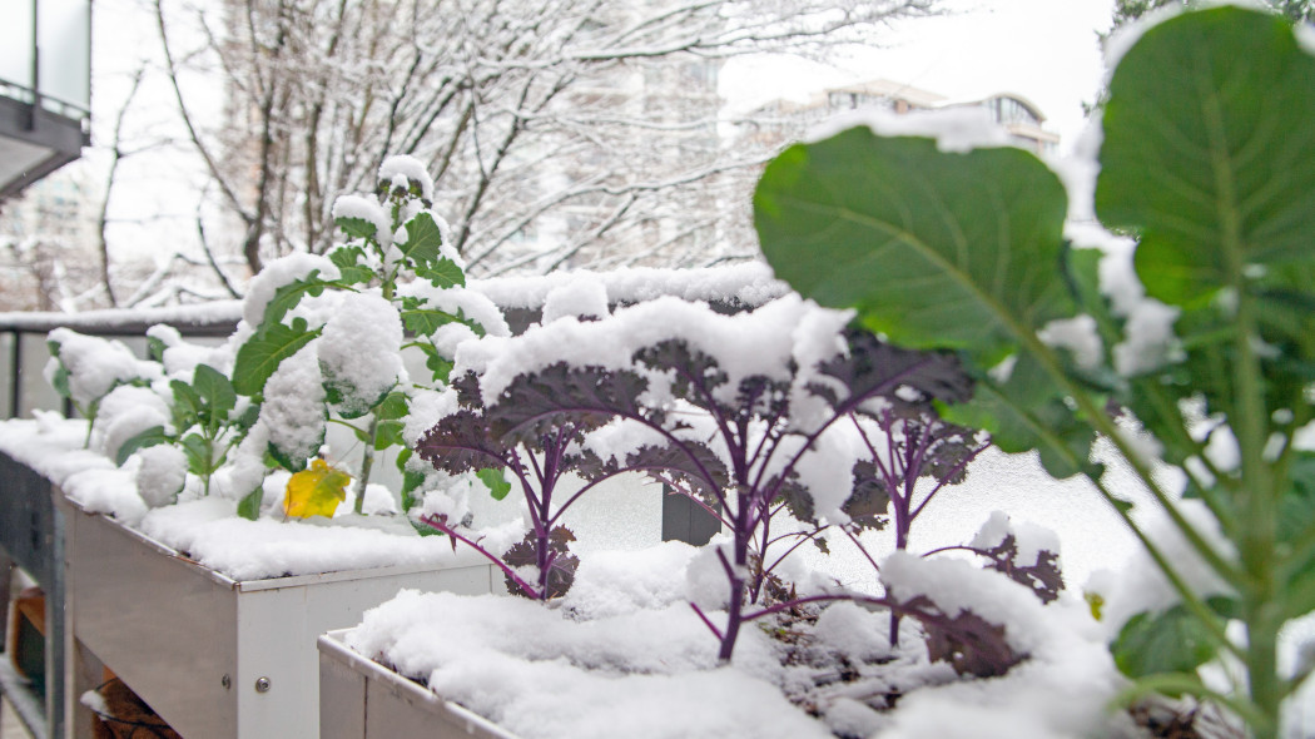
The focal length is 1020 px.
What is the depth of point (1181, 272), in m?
0.47
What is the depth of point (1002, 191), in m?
0.47
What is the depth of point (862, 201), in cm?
47.2
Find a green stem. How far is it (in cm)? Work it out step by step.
Pixel: (1131, 459)
Edges: (1023, 333), (1239, 585)
Size in the image = √((1239 − 1023)² + (585 − 333)²) = 332 px
Real size ≈ 15.9 cm
Depth = focal length × real size ÷ size in the image = 1020 × 15.9 ÷ 332 = 48.8 cm
